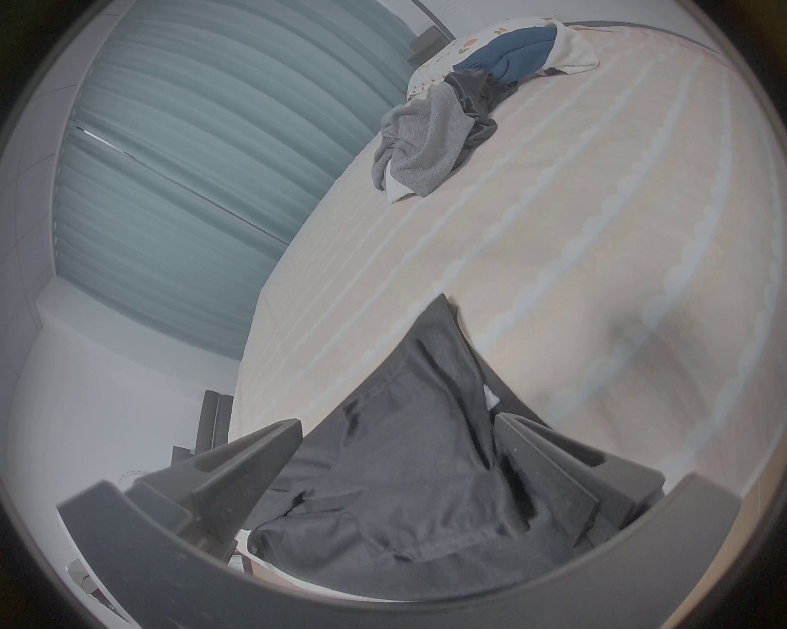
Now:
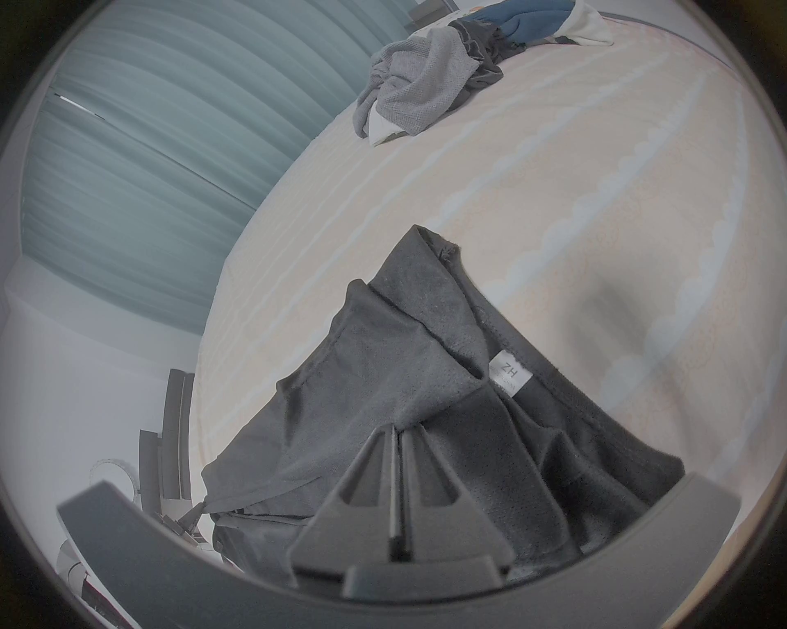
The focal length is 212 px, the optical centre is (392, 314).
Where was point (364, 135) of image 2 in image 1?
[382, 189]
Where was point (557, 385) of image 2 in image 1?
[515, 407]
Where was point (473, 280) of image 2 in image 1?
[465, 333]
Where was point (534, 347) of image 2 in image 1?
[502, 381]
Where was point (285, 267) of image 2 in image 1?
[324, 309]
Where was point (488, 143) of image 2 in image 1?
[481, 211]
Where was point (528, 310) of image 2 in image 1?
[500, 355]
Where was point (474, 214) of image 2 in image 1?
[467, 280]
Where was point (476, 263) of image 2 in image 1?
[467, 320]
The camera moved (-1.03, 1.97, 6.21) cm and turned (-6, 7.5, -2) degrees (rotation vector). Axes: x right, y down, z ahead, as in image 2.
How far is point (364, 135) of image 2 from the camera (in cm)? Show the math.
Match in image 1: (382, 189)
Lens distortion: too large to triangulate
Depth ≈ 33.3 cm
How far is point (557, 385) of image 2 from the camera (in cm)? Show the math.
Match in image 1: (515, 407)
Lens distortion: too large to triangulate
Depth ≈ 7.8 cm
